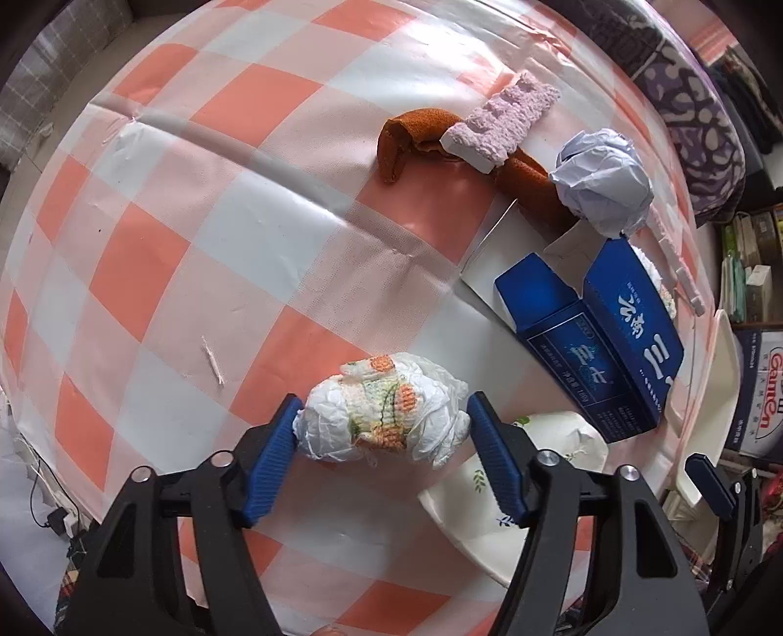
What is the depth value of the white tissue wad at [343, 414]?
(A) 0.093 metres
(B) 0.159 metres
A
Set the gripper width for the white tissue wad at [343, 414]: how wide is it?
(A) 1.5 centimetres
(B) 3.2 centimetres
B
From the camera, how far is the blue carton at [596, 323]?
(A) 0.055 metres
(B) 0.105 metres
B
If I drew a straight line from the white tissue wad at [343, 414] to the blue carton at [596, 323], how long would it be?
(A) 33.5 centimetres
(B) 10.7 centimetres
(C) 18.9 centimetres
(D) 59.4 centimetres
B
